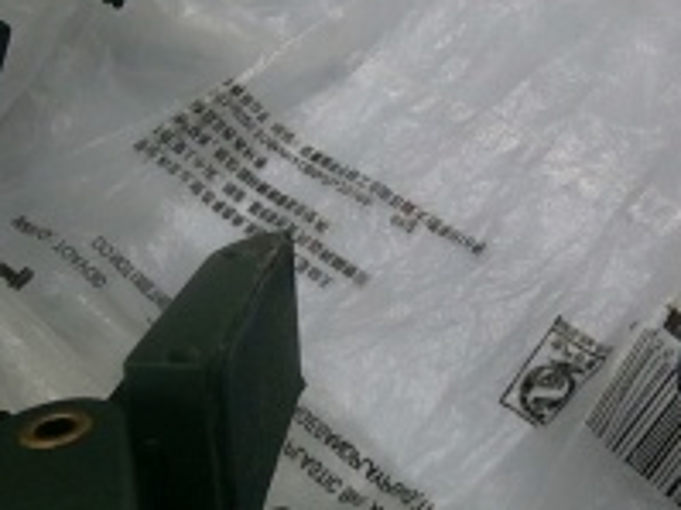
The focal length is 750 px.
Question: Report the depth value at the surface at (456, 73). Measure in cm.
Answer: Looks like 19.2 centimetres.

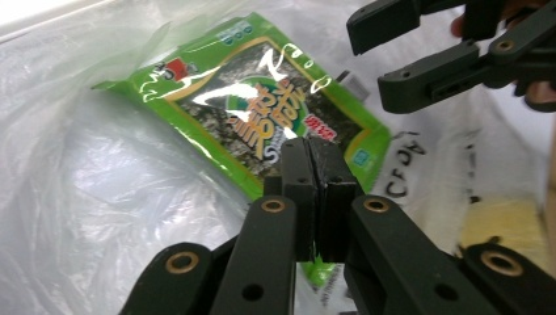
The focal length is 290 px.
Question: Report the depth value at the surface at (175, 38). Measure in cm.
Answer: Looks like 19.1 centimetres.

